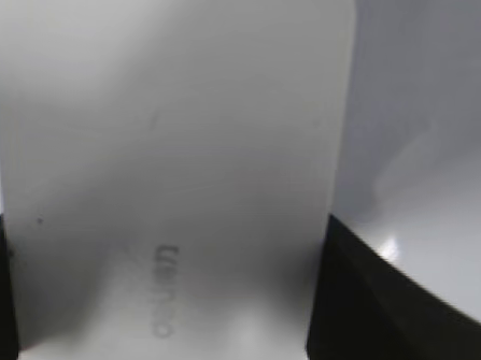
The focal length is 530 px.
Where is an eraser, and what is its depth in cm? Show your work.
Position in the image: (170, 163)
Endpoints: (0, 167), (336, 167)
Size in the image = 336 − 0 = 336 px
Actual size ≈ 6.2 cm
Distance = focal length × actual size ÷ size in the image = 530 × 6.2 ÷ 336 = 9.8 cm
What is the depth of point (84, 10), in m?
0.09
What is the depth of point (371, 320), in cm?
8.0
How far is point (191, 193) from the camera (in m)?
0.10
